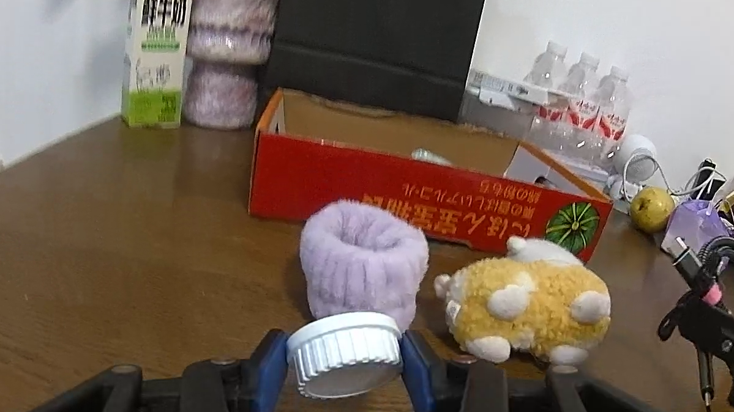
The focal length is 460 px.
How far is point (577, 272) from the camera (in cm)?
24.1
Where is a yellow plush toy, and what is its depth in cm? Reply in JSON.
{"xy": [539, 302], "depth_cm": 23.3}
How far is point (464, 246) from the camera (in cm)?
39.0
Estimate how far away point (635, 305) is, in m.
0.354
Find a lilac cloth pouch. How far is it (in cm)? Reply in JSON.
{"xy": [363, 260], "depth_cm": 22.1}
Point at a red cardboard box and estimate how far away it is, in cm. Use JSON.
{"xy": [318, 153], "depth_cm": 34.0}
